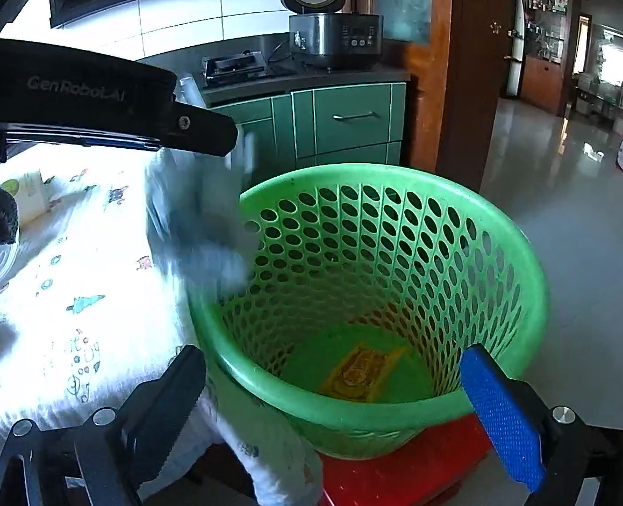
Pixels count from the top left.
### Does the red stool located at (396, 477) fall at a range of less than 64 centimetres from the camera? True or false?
True

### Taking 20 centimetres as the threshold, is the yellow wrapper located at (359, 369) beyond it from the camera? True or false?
True

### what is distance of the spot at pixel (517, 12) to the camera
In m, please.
Around 3.237 metres

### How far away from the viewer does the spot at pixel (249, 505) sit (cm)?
Around 68.3 centimetres

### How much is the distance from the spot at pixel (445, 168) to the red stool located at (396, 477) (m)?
Around 1.006 metres

